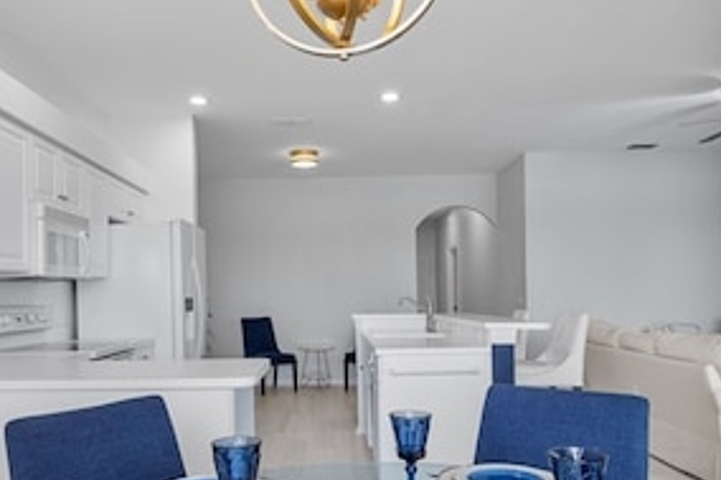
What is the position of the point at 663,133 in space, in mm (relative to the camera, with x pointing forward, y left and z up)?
(6618, -2805, 957)

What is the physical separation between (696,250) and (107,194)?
20.0 ft

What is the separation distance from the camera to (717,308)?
7484mm

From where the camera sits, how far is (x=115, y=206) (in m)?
4.60

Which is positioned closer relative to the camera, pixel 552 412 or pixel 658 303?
pixel 552 412

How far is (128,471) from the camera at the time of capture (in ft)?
5.51

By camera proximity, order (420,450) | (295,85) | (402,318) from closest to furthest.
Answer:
(420,450), (295,85), (402,318)

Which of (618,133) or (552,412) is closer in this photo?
(552,412)

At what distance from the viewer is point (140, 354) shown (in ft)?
13.7

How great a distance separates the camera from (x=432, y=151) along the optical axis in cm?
717

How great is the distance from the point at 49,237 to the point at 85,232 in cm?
55

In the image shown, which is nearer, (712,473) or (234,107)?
(712,473)

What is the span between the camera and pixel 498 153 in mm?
7438

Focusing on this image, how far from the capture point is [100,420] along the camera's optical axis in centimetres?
166

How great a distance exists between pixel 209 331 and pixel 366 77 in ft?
15.5

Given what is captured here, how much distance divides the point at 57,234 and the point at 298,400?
13.4ft

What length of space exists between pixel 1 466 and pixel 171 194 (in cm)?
332

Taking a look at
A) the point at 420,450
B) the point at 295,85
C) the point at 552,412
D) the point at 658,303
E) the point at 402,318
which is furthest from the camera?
the point at 658,303

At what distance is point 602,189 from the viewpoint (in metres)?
7.47

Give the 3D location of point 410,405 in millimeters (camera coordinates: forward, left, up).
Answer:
(3791, -268, -945)

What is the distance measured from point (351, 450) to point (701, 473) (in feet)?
7.38

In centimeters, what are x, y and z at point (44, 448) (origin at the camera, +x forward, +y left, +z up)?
(151, 74, -49)

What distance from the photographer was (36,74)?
4174 mm
